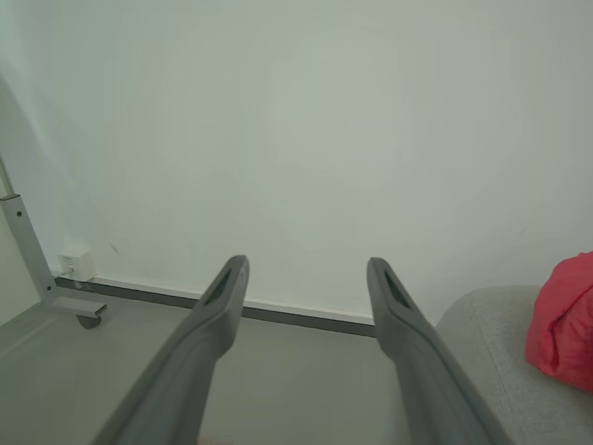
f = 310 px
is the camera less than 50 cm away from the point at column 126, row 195 No.
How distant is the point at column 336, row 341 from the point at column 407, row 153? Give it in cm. Roughly 49.5 cm.
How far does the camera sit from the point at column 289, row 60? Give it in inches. Roughly 23.6 in.
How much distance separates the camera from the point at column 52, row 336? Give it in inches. Roughly 32.4 in.
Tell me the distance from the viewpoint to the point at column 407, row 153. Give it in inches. Roughly 23.5 in.
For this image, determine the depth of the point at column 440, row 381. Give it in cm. Roughly 6.1 cm.
